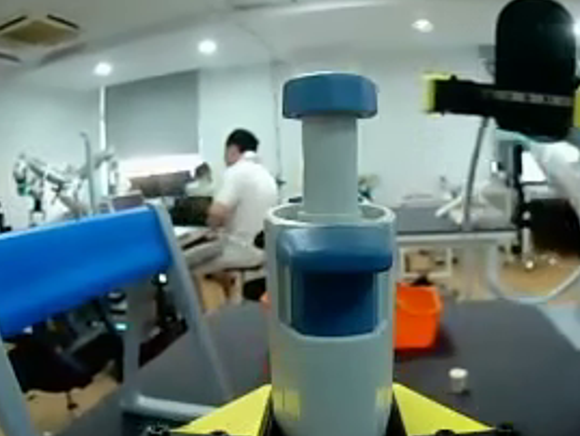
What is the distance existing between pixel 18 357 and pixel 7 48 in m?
4.026

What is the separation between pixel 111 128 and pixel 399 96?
157.96 inches

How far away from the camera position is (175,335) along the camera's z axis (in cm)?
289.1

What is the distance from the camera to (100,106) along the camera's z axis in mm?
6286

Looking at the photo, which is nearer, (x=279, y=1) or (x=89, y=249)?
(x=89, y=249)

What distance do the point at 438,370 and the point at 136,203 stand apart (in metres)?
2.256

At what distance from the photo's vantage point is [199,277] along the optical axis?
2939 millimetres

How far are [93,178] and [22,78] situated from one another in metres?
2.856

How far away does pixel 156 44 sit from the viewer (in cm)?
448.5

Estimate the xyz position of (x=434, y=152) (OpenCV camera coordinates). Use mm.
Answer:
(1740, -799, 5313)

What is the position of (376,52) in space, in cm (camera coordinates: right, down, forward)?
(104.2, -204.2, 533.1)

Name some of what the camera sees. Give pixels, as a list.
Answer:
- pipette [330,327]

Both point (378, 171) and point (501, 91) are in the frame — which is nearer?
point (501, 91)

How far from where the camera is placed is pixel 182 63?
17.719ft

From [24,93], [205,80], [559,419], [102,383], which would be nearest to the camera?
[559,419]

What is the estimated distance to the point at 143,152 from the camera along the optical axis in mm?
6106

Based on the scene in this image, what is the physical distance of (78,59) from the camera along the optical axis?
4.482 metres

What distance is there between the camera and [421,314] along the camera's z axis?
0.690 m
